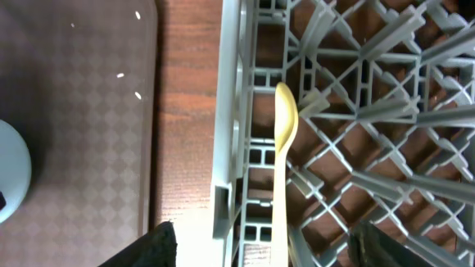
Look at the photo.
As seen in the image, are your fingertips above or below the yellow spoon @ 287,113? Below.
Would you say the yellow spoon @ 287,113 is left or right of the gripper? Right.
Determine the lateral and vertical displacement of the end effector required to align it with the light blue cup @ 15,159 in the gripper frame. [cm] 21.4 cm to the left, 3.5 cm down.
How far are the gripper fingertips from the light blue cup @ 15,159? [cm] 25.3 cm.
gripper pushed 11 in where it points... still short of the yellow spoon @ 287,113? No.
